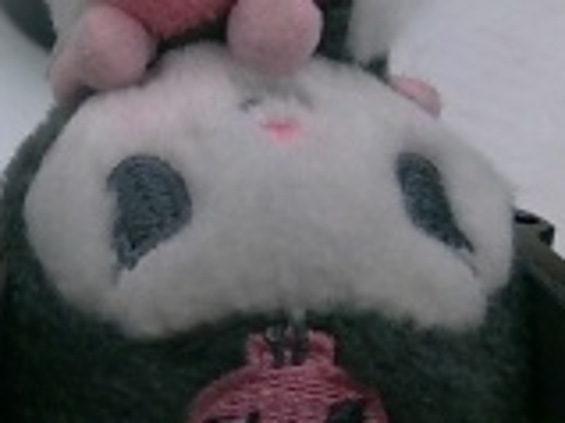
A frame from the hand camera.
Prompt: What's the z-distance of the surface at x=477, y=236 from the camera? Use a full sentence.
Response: The camera's distance to the surface at x=477, y=236 comes out to 7.0 cm.

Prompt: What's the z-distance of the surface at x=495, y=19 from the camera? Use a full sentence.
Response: The camera's distance to the surface at x=495, y=19 comes out to 31.9 cm.

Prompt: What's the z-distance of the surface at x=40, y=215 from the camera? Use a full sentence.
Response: The camera's distance to the surface at x=40, y=215 comes out to 6.5 cm.

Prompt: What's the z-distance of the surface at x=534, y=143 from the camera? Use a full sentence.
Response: The camera's distance to the surface at x=534, y=143 comes out to 28.6 cm.

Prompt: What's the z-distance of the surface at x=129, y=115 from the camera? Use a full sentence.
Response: The camera's distance to the surface at x=129, y=115 comes out to 6.6 cm.

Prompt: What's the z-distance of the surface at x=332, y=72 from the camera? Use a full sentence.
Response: The camera's distance to the surface at x=332, y=72 comes out to 7.1 cm.

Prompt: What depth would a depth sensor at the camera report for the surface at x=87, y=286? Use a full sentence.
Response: As far as I can tell, the surface at x=87, y=286 is 6.1 cm from the camera.

